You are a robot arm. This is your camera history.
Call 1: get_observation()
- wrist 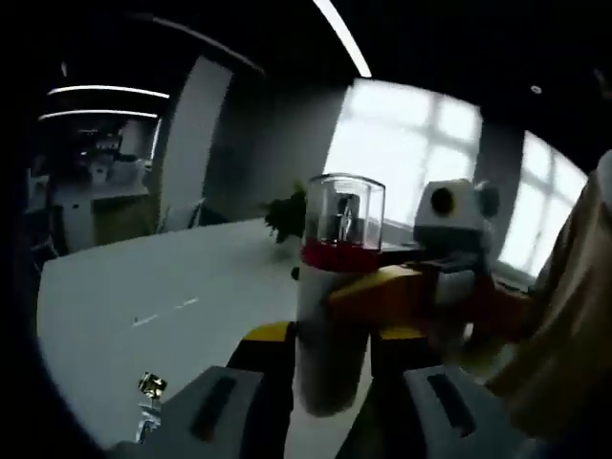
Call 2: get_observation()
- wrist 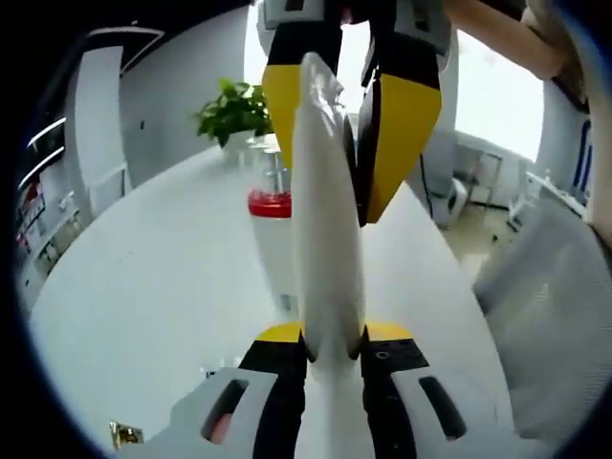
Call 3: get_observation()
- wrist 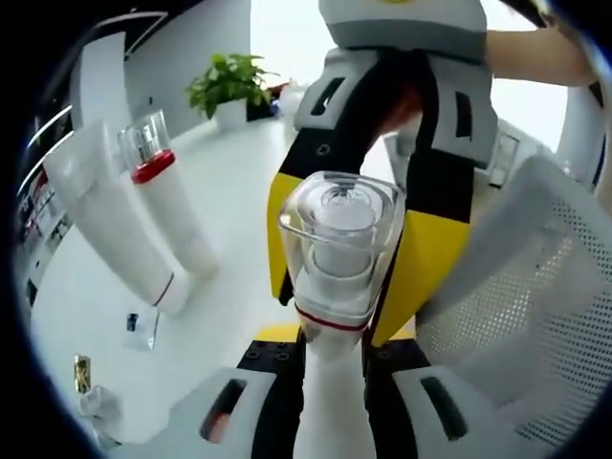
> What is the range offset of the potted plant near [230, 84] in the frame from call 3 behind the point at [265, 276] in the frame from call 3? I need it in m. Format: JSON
{"estimate_m": 0.34}
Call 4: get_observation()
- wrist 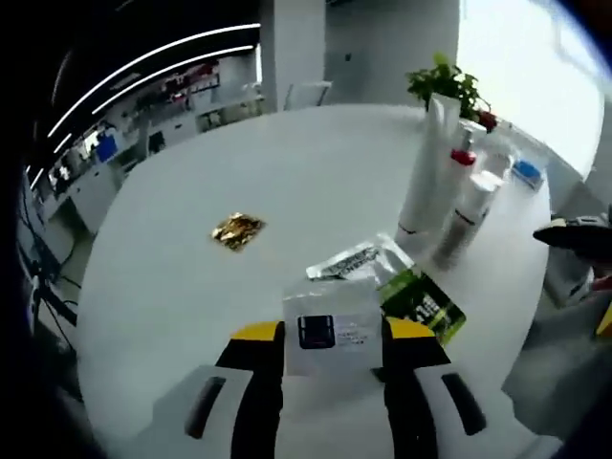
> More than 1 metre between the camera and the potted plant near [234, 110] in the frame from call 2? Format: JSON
{"estimate": false}
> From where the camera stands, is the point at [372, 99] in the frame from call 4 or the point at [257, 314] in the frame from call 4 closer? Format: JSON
{"estimate": "point at [257, 314] in the frame from call 4"}
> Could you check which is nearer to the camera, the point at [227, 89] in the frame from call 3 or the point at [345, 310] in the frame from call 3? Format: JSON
{"estimate": "point at [345, 310] in the frame from call 3"}
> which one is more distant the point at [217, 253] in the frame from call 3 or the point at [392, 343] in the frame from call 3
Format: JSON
{"estimate": "point at [217, 253] in the frame from call 3"}
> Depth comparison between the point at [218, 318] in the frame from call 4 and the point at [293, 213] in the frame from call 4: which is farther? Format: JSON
{"estimate": "point at [293, 213] in the frame from call 4"}
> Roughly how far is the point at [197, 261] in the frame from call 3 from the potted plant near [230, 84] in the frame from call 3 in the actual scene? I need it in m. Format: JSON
{"estimate_m": 0.73}
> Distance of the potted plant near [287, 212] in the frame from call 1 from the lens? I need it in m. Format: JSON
{"estimate_m": 1.03}
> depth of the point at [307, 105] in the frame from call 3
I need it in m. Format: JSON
{"estimate_m": 0.08}
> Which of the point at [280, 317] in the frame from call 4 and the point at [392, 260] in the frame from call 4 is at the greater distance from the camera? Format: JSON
{"estimate": "point at [392, 260] in the frame from call 4"}
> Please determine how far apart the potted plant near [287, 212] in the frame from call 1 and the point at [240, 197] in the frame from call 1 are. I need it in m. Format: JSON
{"estimate_m": 2.31}
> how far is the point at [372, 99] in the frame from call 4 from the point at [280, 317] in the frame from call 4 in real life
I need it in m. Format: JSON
{"estimate_m": 3.03}
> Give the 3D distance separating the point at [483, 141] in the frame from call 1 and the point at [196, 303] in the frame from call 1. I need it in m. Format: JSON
{"estimate_m": 2.76}
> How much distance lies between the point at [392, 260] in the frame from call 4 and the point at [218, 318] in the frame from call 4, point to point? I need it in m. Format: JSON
{"estimate_m": 0.21}
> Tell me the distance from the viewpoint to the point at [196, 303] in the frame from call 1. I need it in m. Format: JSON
{"estimate_m": 0.54}
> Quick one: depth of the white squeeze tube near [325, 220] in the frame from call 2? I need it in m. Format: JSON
{"estimate_m": 0.05}
